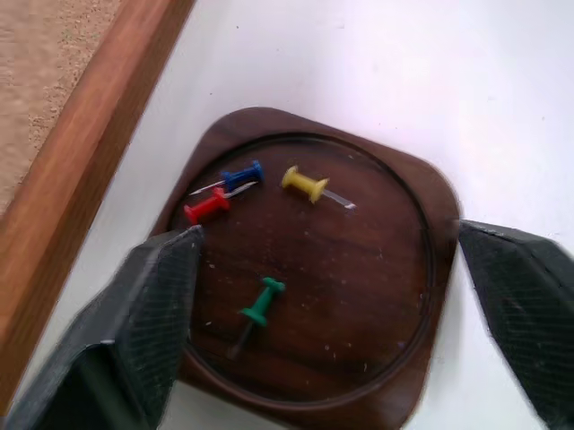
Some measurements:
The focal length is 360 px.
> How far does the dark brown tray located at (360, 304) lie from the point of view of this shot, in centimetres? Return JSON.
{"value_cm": 10.9}
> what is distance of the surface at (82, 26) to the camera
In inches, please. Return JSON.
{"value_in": 5.6}
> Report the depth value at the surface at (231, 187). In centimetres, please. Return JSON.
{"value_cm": 11.9}
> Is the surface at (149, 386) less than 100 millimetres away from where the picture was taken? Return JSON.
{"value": true}
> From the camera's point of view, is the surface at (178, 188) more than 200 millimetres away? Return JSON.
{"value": false}
